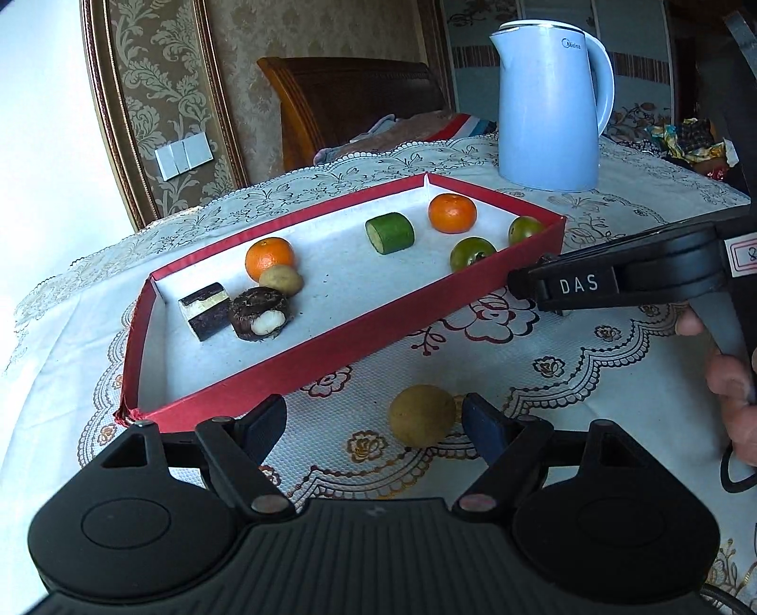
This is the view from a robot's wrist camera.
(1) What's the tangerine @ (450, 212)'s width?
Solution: approx. 4.5 centimetres
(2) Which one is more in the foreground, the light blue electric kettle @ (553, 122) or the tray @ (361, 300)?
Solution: the tray
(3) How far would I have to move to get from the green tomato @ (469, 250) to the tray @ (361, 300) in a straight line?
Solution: approx. 8.2 centimetres
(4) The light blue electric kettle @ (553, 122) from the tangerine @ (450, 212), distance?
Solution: approx. 22.2 centimetres
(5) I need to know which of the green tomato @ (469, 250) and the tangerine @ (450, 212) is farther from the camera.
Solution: the tangerine
